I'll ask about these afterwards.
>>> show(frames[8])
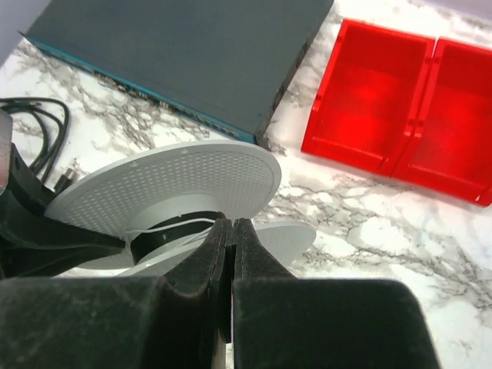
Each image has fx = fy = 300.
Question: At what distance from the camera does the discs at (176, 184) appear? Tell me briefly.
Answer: Approximately 8.2in.

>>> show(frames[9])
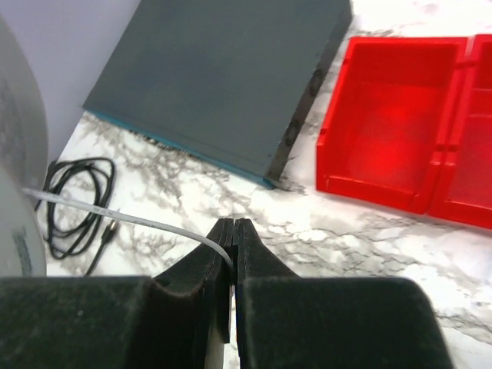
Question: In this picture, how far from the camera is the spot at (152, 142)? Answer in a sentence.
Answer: That's 21.2in.

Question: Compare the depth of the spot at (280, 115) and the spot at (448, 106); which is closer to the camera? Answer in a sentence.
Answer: It's the spot at (448, 106).

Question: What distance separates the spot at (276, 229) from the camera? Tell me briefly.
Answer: 16.0in, roughly.

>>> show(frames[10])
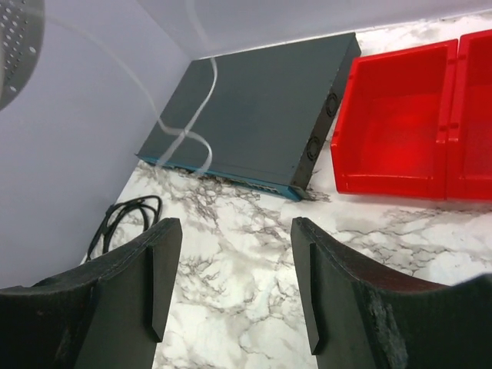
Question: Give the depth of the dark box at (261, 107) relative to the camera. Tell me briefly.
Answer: Somewhere near 21.0in.

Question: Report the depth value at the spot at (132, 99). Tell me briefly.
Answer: Around 31.4in.

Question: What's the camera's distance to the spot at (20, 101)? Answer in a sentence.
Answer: I'd estimate 24.7in.

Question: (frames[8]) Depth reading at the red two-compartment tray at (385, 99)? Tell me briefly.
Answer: 17.5in, roughly.

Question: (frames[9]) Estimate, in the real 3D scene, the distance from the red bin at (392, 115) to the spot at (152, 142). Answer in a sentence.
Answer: It's about 15.3in.

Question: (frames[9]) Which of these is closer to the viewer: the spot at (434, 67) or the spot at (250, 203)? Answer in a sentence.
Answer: The spot at (434, 67) is the nearer one.

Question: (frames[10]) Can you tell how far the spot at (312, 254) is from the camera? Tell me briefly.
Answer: Estimated at 4.1in.

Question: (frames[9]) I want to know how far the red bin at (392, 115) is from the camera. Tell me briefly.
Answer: Roughly 15.0in.

